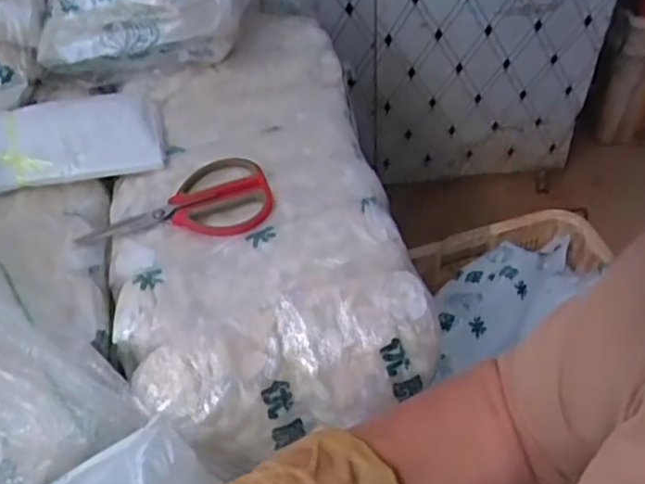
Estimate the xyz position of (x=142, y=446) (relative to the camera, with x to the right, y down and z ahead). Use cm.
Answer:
(-12.0, 13.6, 42.9)

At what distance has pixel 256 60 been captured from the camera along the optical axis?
0.735m

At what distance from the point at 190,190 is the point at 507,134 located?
3.820ft

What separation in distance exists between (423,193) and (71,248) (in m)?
1.202

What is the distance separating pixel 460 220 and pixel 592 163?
1.250 feet

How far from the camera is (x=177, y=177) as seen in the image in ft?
2.120

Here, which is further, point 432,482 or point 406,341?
point 406,341

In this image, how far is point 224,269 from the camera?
0.568 meters

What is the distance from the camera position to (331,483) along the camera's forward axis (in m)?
0.333

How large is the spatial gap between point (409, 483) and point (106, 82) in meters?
0.562

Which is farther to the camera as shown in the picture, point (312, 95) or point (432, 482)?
point (312, 95)

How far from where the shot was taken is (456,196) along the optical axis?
1.697 m

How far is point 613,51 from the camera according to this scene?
1.457 m

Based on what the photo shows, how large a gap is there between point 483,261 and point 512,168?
70.5 cm

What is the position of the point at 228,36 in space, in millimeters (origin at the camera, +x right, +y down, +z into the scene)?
(-104, -226, 700)

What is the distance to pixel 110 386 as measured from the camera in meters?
0.495

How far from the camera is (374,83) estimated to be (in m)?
1.447

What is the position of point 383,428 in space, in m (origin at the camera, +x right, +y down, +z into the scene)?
(0.035, 0.107, 0.368)

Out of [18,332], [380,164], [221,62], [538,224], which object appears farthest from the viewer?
[380,164]

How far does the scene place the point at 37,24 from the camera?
679 millimetres

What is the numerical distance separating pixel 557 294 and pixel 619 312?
74.7 centimetres

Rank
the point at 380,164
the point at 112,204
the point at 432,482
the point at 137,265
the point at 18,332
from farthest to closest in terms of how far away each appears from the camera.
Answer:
1. the point at 380,164
2. the point at 112,204
3. the point at 137,265
4. the point at 18,332
5. the point at 432,482

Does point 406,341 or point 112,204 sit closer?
point 406,341
